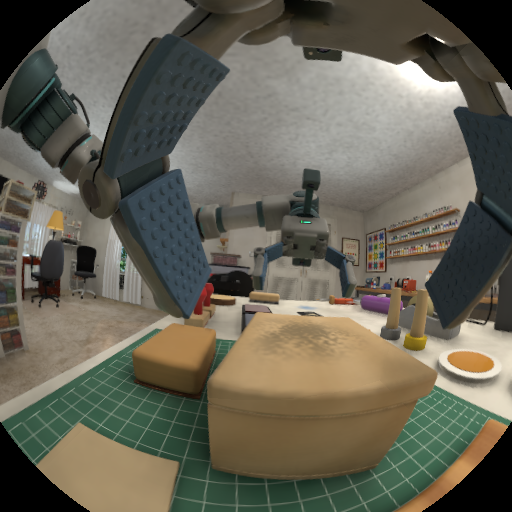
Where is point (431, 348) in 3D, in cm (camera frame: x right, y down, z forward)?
(25.9, 13.6, 15.6)

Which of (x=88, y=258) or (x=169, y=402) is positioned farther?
(x=88, y=258)

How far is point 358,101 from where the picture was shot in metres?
0.87

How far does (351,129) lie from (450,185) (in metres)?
1.38

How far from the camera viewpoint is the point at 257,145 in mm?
1667

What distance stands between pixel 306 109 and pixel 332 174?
109.4 cm

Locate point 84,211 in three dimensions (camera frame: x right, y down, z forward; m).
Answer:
(-4.450, -1.155, 3.188)

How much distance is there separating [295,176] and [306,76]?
1474mm

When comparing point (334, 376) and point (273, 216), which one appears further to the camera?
point (273, 216)

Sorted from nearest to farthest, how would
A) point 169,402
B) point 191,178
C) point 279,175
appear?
point 169,402 → point 279,175 → point 191,178

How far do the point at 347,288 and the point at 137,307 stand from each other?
3979 mm

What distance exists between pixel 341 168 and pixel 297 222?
209.5 cm

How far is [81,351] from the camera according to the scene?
1013mm

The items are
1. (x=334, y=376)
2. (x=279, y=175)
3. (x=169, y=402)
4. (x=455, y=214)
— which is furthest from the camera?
(x=279, y=175)

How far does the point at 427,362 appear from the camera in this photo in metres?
0.12

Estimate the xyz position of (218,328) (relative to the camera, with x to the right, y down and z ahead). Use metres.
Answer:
(-0.062, 0.121, 0.285)

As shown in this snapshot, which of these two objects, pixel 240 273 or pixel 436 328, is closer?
pixel 436 328

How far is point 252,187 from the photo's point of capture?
2.69m

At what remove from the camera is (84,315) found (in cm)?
183.0

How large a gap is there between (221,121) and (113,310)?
335.3 cm

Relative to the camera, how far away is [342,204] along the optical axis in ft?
9.46

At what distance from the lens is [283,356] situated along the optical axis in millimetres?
67

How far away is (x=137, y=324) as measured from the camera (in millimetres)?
2211
